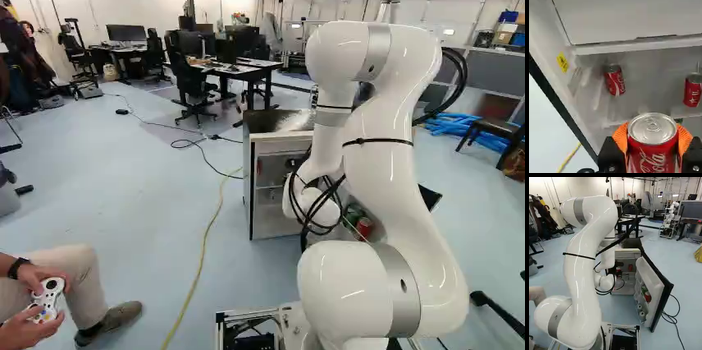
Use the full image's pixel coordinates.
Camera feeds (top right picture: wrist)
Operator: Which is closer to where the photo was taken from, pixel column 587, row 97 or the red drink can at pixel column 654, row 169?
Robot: The red drink can at pixel column 654, row 169, by the look of it.
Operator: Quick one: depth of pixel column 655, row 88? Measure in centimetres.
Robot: Roughly 66.0 centimetres from the viewpoint.
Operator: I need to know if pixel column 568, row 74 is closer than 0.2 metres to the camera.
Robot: No
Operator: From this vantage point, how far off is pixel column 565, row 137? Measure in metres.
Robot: 1.009 metres or so.
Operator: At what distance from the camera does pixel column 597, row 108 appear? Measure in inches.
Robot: Somewhere near 18.4 inches.
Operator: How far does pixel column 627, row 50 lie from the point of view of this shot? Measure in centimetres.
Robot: 35.5 centimetres, roughly.
